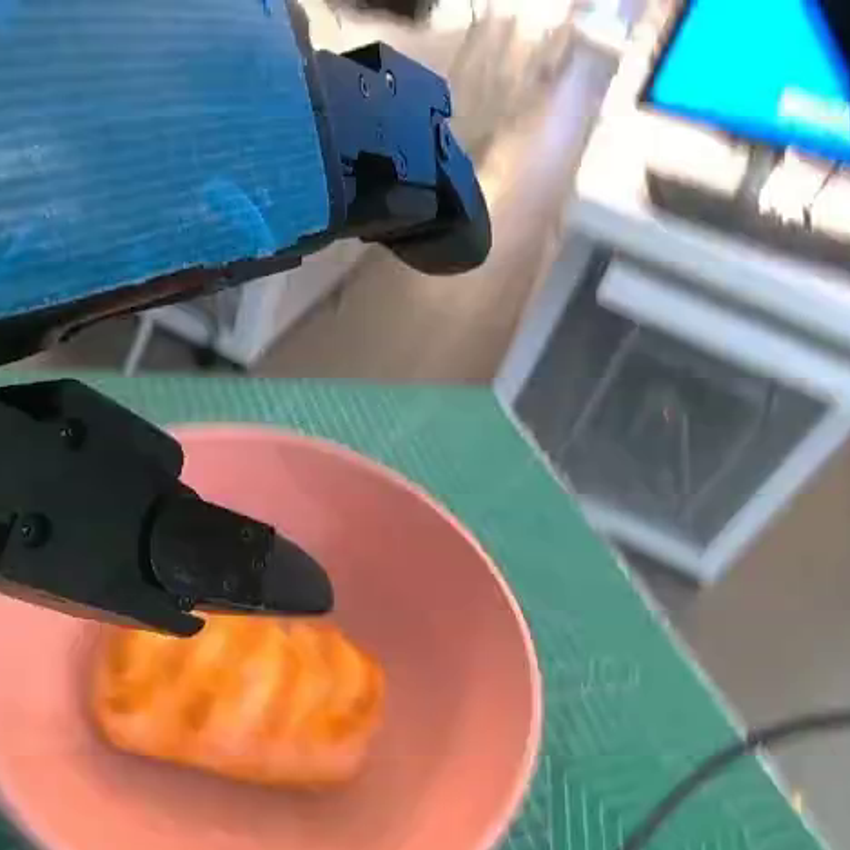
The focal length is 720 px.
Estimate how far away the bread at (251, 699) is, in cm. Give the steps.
True size ≈ 10.8 cm
Opposite edges: (94, 687), (380, 709)
Size in pixels = √((380 - 94)² + (709 - 687)²) = 287 px
Distance from the camera = focal length · true size / size in pixels = 720 · 10.8 / 287 = 27.1 cm
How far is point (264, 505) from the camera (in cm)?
32.9
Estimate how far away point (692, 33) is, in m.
0.824
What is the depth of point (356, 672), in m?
0.283
